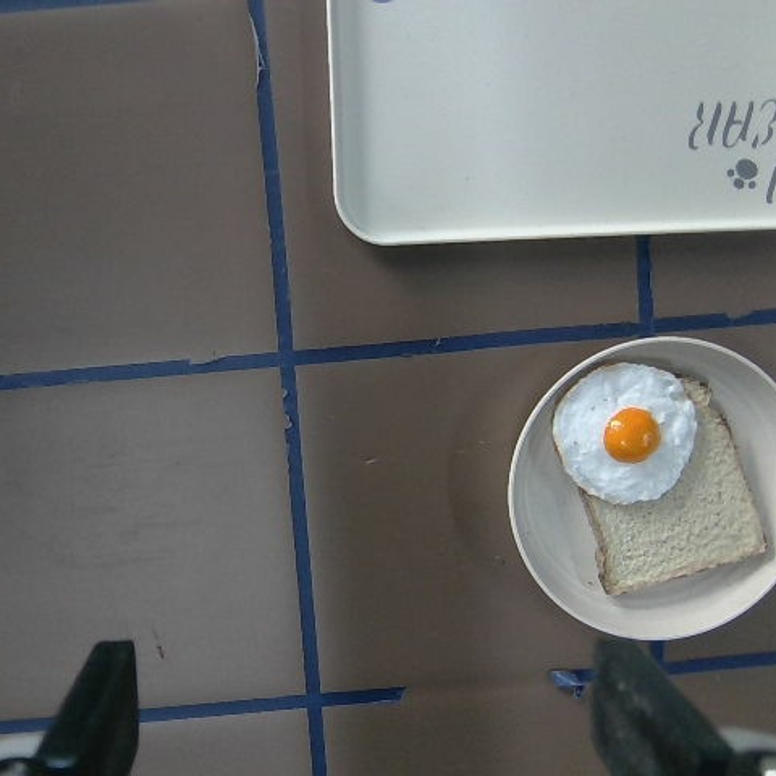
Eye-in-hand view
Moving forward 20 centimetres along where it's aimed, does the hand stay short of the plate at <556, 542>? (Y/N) Y
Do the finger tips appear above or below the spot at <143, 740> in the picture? above
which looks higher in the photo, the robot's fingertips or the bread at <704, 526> the bread at <704, 526>
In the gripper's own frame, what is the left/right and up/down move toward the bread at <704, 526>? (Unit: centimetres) right 24.9 and down 6.8
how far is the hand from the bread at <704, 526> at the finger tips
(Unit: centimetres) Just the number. 41.6
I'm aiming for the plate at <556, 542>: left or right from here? right
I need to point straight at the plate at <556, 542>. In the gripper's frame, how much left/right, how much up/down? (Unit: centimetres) right 15.6 and down 8.1
